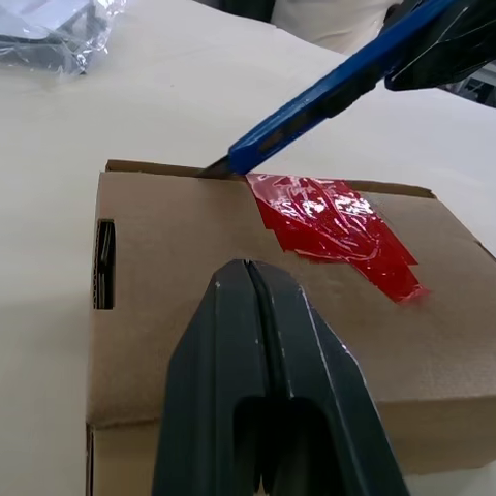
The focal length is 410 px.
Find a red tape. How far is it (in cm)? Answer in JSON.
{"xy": [333, 227], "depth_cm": 13.5}
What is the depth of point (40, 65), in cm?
34.7
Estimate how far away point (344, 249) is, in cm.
12.9
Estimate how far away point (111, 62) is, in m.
0.387
